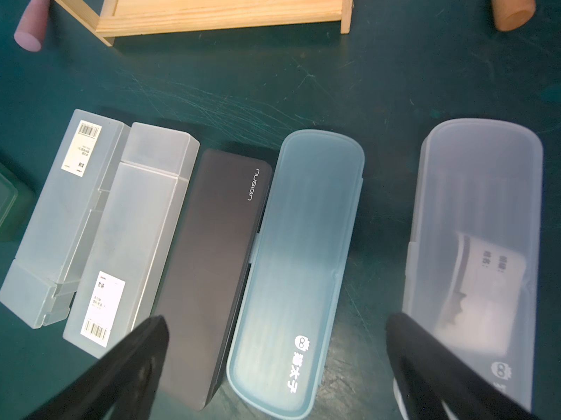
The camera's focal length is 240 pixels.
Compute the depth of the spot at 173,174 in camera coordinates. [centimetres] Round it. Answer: 23 centimetres.
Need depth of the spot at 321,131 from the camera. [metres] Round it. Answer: 0.21 metres.
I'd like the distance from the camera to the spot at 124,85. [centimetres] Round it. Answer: 28 centimetres.
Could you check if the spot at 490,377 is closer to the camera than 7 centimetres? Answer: No.
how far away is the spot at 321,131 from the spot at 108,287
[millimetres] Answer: 244 millimetres.
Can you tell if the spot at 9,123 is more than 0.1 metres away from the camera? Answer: Yes.
